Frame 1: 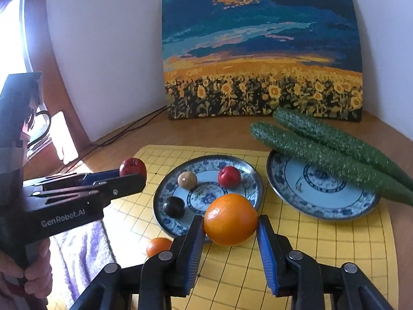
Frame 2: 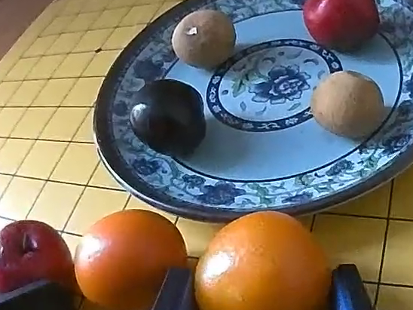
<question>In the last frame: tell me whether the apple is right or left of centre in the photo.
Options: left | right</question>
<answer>right</answer>
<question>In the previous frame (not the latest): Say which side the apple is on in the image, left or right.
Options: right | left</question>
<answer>left</answer>
